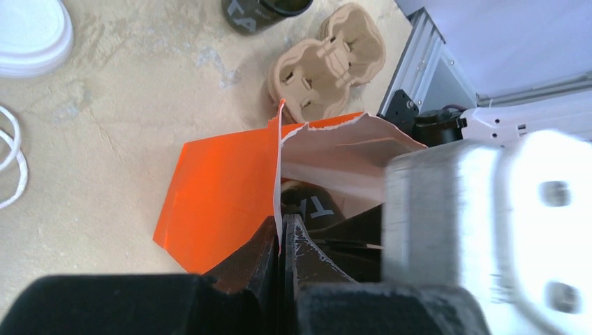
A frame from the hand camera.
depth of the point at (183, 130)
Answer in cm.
35 cm
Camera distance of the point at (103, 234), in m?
0.30 m
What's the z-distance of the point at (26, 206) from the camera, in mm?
266 mm
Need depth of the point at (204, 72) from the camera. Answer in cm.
36 cm
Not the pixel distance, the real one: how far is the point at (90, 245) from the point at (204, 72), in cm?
22 cm
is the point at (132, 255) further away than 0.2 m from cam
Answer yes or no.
Yes
